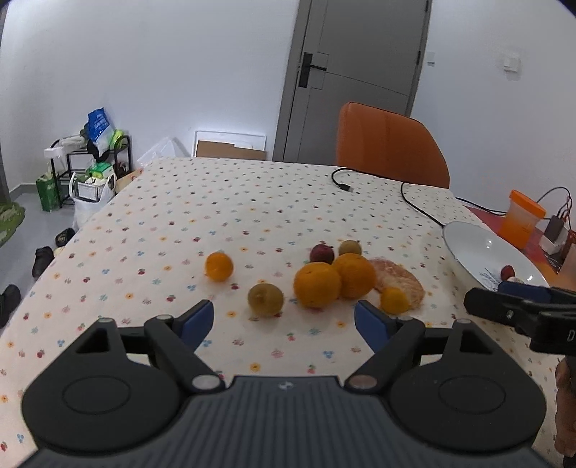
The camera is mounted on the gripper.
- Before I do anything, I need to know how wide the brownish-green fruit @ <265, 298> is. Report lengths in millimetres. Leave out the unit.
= 28
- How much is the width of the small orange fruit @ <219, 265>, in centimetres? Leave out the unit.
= 2.5
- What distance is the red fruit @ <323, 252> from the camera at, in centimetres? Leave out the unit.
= 26.6
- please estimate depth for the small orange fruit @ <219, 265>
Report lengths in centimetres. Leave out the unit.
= 22.5
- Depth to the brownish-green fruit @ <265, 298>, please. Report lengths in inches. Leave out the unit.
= 7.8
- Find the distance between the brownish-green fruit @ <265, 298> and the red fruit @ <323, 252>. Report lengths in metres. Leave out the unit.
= 0.091
